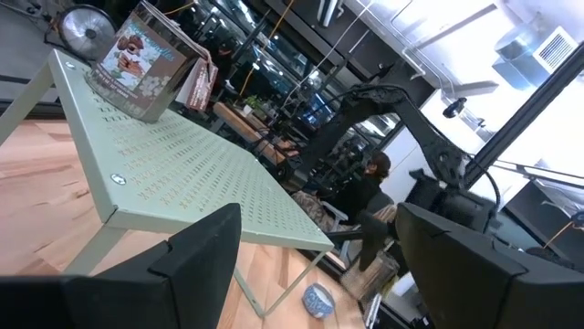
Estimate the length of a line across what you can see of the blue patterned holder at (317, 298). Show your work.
Physical span ≈ 6.1 cm
Opposite edges: (307, 311), (329, 292)
Span in pixels = sqrt((329 - 307)^2 + (311 - 292)^2) = 29 px
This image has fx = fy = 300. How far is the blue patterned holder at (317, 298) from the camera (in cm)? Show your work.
Depth = focal length * physical span / span in pixels = 300 * 6.1 / 29 = 63.1 cm
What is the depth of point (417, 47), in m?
4.037
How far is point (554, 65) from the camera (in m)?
2.450
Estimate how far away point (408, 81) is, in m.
4.264
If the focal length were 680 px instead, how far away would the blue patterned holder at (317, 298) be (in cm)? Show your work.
Depth = focal length * physical span / span in pixels = 680 * 6.1 / 29 = 143.0 cm
